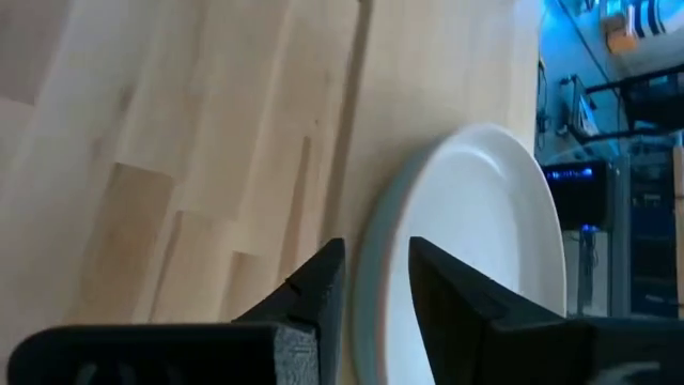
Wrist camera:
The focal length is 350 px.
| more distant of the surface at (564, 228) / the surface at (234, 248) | The surface at (564, 228). |
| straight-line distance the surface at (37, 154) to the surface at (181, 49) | 11 centimeters. |
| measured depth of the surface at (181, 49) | 25 centimeters. |
